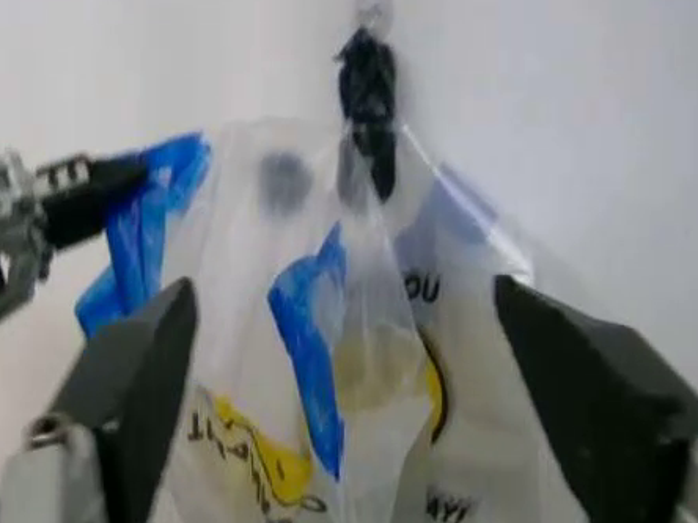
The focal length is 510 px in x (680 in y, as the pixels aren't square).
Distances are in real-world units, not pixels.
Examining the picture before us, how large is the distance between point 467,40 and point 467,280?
0.151 meters

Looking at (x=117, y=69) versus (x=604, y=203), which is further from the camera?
(x=117, y=69)

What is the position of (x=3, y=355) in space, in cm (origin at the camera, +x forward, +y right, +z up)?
(76.8, -56.6, -11.5)

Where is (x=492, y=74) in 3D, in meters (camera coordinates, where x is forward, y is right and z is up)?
(0.442, 0.117, 0.115)

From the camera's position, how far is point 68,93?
636 mm

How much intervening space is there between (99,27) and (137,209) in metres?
0.405

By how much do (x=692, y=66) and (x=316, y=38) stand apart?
0.299 m

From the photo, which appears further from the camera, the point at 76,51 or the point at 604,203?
the point at 76,51

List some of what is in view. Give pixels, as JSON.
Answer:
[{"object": "bag", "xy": [329, 426]}]

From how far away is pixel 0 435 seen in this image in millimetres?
796

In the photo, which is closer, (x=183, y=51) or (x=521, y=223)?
(x=521, y=223)

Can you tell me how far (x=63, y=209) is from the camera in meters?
0.268

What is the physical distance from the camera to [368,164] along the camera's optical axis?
46.7 centimetres

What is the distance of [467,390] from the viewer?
45.8cm

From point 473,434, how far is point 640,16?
27.4cm

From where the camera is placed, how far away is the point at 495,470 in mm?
454

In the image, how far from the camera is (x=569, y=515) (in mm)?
455

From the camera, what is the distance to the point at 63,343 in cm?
70.1
